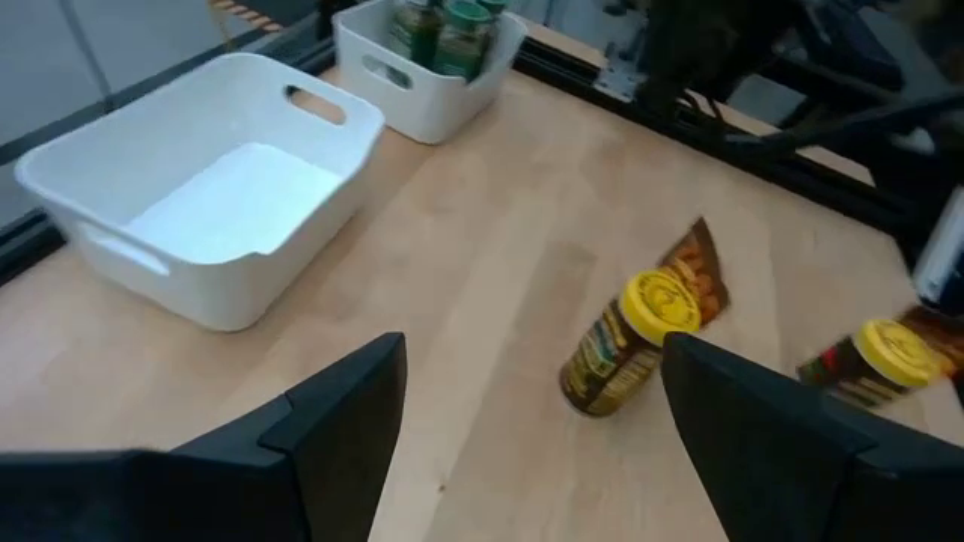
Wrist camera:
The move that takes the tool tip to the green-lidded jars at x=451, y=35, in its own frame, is 46mm to the left, 115mm up and 433mm forward.
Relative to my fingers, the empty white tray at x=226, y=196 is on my left.
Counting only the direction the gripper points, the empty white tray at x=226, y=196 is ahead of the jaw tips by 289mm.
